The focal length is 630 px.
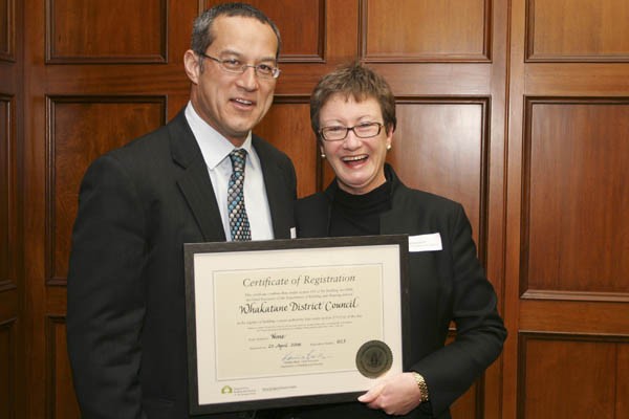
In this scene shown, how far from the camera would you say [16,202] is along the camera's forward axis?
9.44 ft

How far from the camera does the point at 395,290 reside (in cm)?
159

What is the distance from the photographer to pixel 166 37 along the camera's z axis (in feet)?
9.23

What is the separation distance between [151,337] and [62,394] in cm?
171

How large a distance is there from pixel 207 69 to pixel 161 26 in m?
1.28

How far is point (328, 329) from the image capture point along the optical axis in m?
1.55

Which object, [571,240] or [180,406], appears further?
[571,240]

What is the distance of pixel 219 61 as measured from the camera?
1657 millimetres

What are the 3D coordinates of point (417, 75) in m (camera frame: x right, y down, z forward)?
(0.45, -0.59, 2.76)

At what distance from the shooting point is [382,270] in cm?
158

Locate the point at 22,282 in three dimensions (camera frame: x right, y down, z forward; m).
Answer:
(-1.35, 0.34, 2.92)

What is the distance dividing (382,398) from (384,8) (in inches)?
71.5

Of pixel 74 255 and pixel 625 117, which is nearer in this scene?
pixel 74 255

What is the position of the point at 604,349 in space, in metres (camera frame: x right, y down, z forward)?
(1.27, 0.61, 2.75)

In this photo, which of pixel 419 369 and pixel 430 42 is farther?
pixel 430 42

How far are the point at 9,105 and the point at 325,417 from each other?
208 cm

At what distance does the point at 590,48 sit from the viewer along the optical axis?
2701 millimetres

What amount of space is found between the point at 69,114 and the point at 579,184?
231 centimetres

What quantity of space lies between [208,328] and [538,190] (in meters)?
1.81

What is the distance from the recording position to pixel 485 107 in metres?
2.76

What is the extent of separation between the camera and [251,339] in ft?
4.95

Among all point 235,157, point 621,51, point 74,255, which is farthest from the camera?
point 621,51

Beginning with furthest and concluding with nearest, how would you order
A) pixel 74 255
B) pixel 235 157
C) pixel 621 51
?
pixel 621 51 > pixel 235 157 > pixel 74 255
